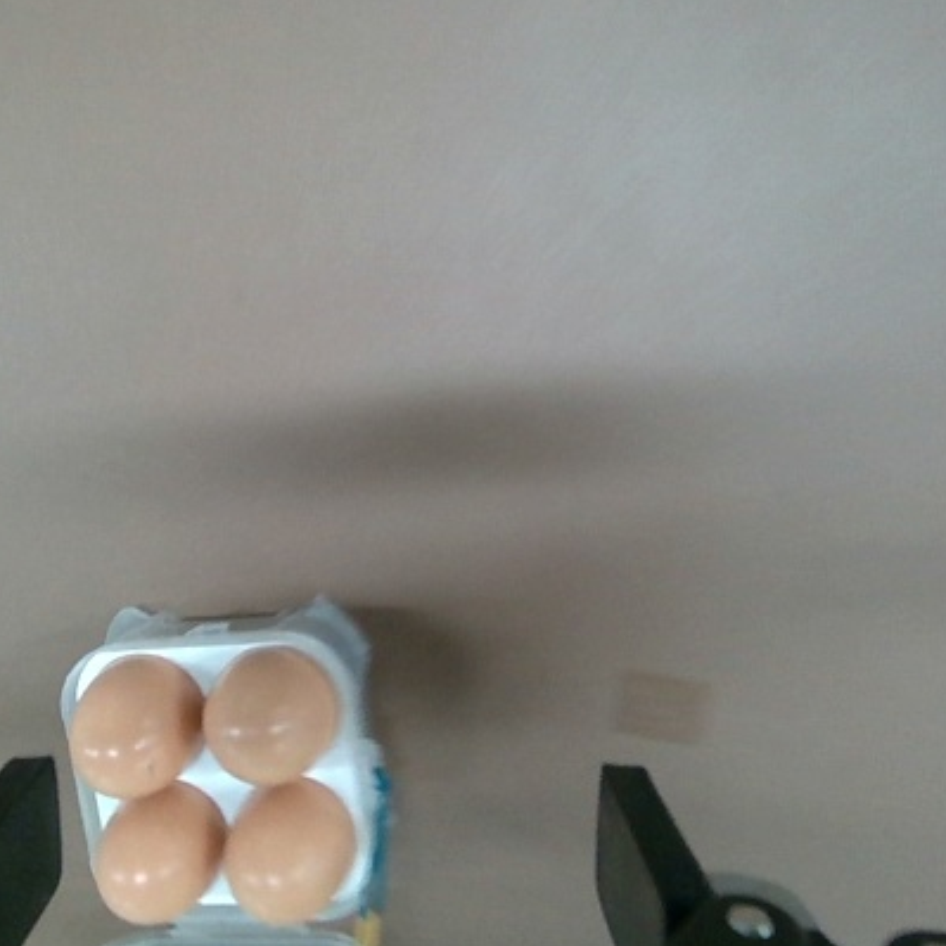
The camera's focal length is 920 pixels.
Across and up/down, how far is the box seen at (373, 793) from where the TCP is pointing?
[a] 0 cm right, 7 cm up [b] 0 cm right, 7 cm down
-> [b] 0 cm right, 7 cm down
